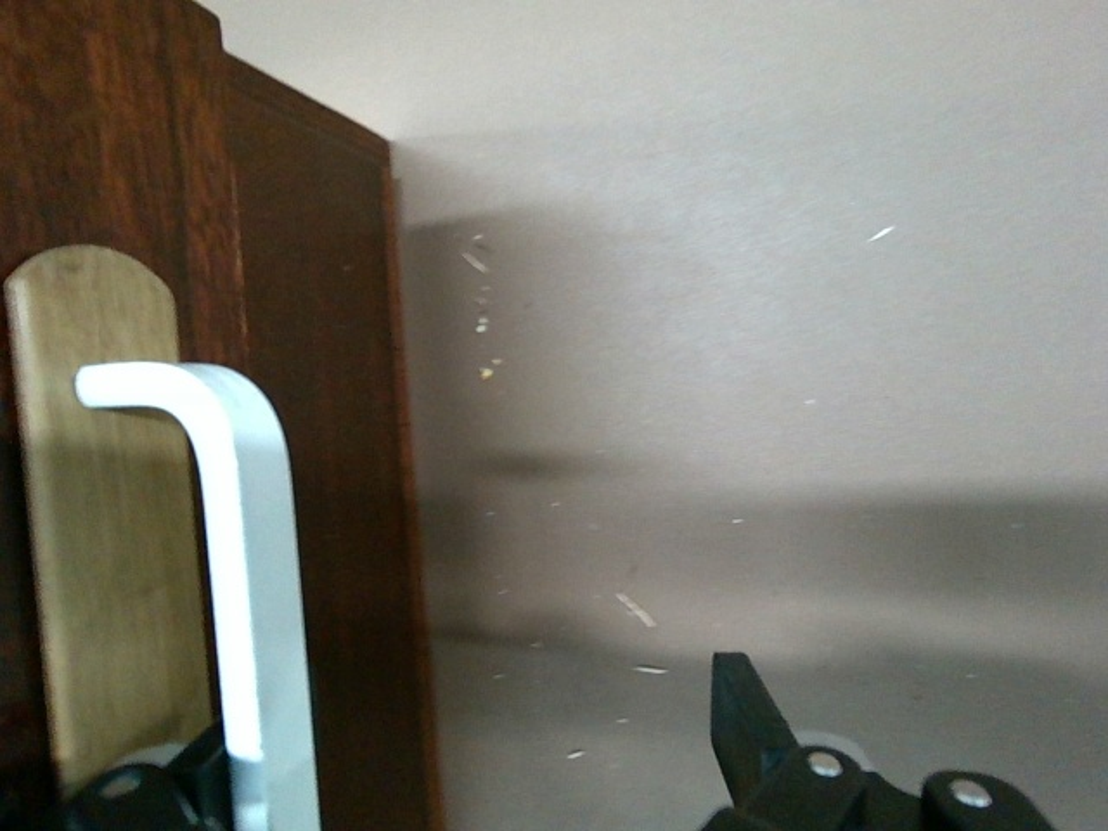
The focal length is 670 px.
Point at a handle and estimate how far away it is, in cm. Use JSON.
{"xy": [253, 570], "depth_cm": 10.5}
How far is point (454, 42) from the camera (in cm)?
24.8
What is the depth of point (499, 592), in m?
0.26
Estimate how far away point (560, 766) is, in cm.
25.8
